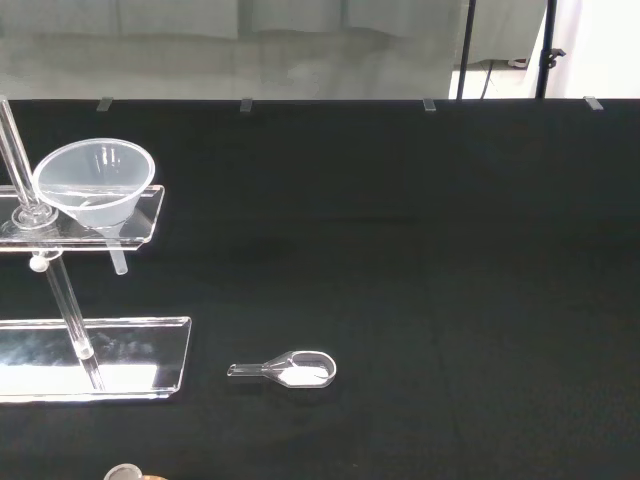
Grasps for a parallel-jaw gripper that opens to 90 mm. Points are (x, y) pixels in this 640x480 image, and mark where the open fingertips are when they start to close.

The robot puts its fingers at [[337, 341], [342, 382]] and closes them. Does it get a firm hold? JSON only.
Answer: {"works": false, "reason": "slips"}

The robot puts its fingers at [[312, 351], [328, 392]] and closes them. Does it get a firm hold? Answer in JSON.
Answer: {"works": true}

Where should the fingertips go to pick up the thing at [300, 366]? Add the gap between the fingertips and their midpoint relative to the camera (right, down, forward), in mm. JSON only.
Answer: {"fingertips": [[295, 346], [303, 388]], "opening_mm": 51, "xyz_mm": [-23, 126, 610]}

